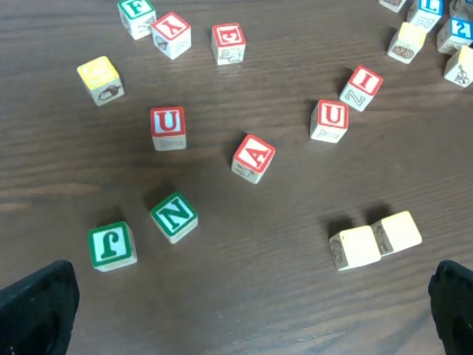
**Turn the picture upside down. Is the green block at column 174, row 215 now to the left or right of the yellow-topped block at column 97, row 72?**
left

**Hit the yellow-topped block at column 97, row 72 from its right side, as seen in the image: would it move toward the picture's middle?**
no

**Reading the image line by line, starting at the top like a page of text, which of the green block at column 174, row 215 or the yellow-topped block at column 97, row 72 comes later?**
the green block

